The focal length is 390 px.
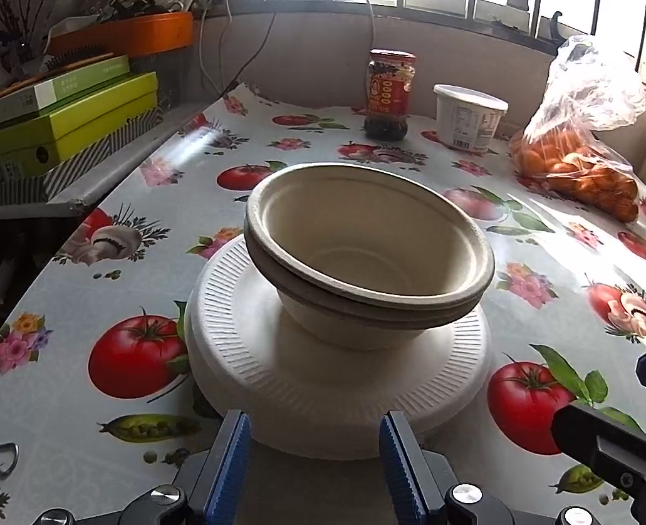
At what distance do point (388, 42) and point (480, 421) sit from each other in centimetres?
73.2

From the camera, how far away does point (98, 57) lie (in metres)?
0.504

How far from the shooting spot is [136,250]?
0.303 m

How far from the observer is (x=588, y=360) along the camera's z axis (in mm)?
223

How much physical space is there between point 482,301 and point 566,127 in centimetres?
38.1

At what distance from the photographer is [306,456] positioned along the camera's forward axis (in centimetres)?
15.7

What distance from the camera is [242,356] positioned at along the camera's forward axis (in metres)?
0.182

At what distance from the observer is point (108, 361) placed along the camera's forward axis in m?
0.208

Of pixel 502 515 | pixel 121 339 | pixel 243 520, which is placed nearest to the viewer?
pixel 502 515

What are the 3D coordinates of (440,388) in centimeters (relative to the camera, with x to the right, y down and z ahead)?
(6.0, 6.2, 18.1)

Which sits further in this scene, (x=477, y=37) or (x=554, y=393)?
(x=477, y=37)

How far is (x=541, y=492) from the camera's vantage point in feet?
0.485

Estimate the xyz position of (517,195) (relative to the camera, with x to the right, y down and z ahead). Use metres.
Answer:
(0.244, -0.092, 0.438)

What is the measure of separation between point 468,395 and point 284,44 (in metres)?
0.756

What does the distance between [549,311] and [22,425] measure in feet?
1.235

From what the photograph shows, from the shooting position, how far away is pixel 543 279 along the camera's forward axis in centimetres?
29.7

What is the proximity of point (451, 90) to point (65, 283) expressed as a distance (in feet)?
1.832

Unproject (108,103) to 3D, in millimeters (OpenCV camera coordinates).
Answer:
(-317, -256, 485)

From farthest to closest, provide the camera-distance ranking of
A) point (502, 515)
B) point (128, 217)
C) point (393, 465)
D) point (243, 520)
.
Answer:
point (128, 217), point (243, 520), point (393, 465), point (502, 515)

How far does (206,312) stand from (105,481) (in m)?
0.105

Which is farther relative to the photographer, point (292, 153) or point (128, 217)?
point (292, 153)

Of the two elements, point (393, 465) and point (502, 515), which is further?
point (393, 465)

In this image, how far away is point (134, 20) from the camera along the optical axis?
52.9 centimetres
